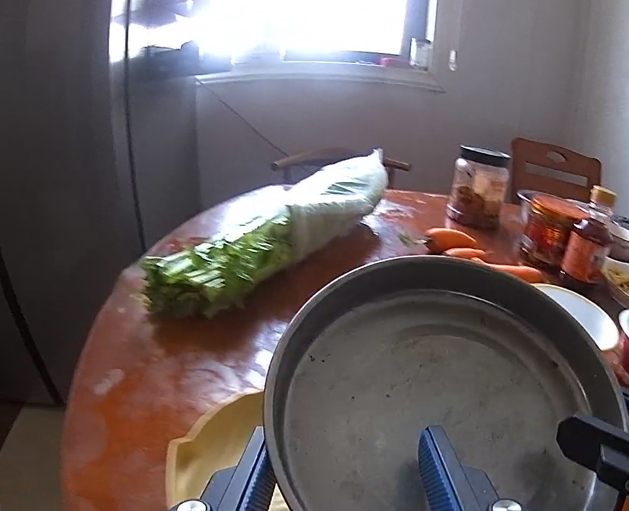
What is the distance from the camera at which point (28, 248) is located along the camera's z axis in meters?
0.842

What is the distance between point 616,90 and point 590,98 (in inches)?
6.65

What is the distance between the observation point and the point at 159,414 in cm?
25.2

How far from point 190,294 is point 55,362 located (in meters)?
1.029

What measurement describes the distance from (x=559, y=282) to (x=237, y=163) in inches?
48.11

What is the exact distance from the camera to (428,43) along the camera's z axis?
4.218ft

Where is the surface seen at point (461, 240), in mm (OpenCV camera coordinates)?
(207, -27, 518)

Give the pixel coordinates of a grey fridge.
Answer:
(44, 151)

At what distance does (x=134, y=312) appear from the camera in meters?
0.372

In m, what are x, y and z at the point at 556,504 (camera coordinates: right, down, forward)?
(0.089, 0.087, 0.096)

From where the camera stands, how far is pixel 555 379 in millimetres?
135

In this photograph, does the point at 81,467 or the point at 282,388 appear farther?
the point at 81,467

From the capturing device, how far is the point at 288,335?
0.435ft

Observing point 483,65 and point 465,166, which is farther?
point 483,65

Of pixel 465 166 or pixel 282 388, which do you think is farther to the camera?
pixel 465 166

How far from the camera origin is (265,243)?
0.393 m

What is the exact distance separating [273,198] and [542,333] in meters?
0.627

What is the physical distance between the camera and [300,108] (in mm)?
1374
